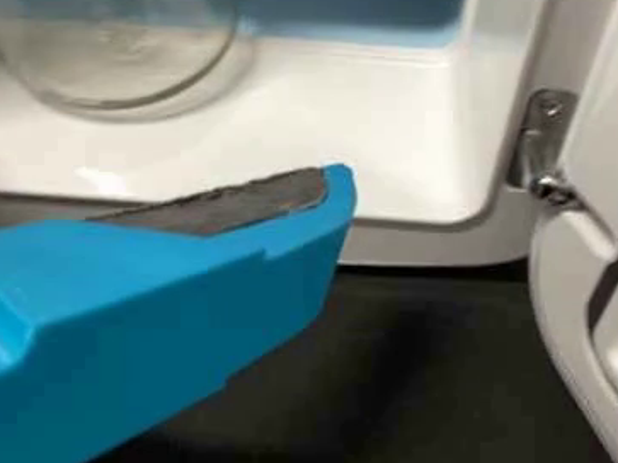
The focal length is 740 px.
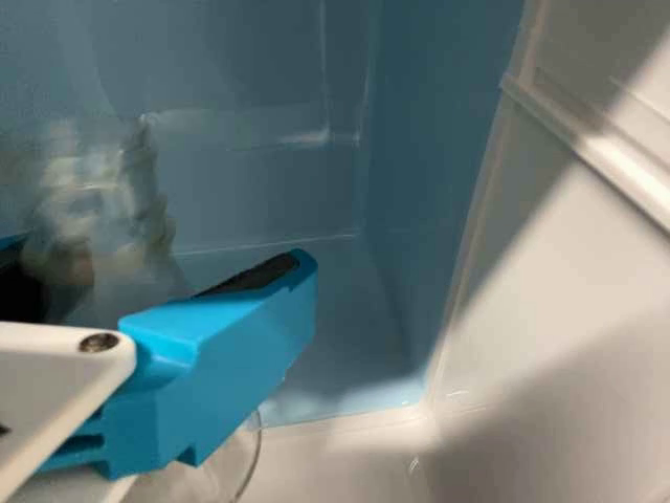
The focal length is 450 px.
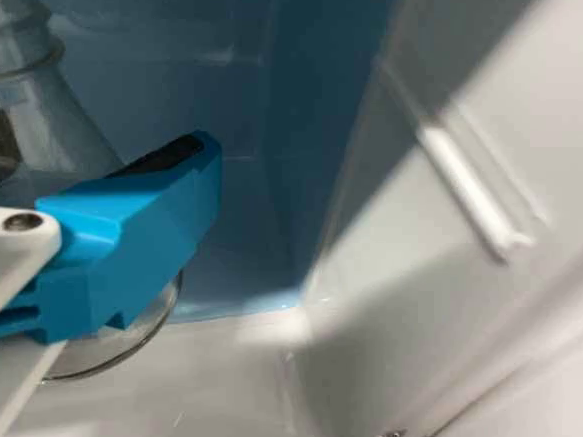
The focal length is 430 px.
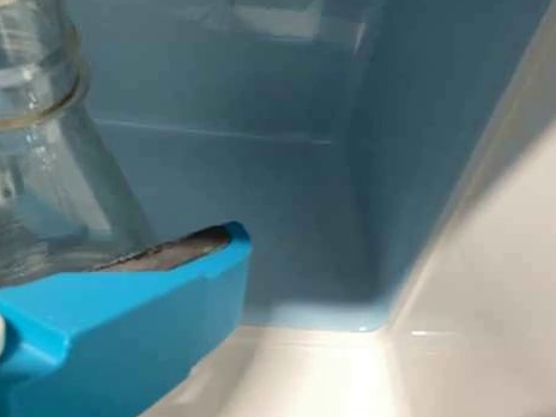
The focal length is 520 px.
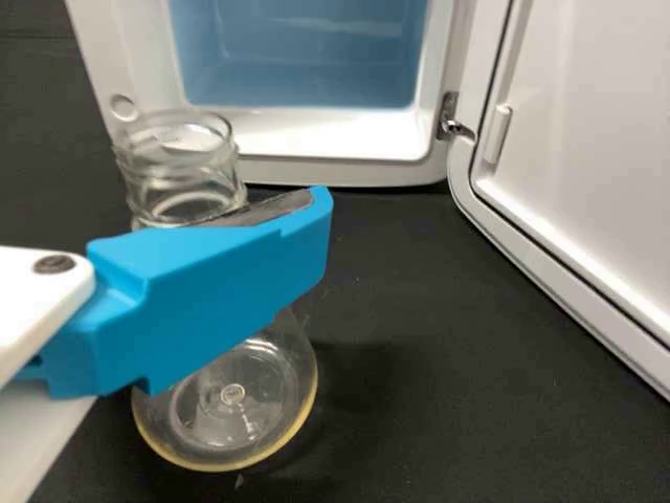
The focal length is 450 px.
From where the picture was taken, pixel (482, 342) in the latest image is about 24 cm away.
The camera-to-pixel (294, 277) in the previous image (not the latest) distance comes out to 23 cm.
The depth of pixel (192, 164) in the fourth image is 27 cm.
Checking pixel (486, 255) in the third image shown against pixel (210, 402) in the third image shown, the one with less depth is pixel (486, 255) in the third image shown.
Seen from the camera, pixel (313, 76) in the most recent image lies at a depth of 46 cm.
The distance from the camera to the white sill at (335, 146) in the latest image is 36 cm.
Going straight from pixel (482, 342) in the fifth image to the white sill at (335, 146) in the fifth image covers 19 cm.
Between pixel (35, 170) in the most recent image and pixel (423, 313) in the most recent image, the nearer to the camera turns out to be pixel (423, 313) in the most recent image.
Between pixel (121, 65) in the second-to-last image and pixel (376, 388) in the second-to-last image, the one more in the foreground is pixel (376, 388) in the second-to-last image.
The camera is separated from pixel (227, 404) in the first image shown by 20 cm.
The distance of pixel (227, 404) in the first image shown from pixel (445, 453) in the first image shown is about 6 cm.
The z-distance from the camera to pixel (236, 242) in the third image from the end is 28 cm.
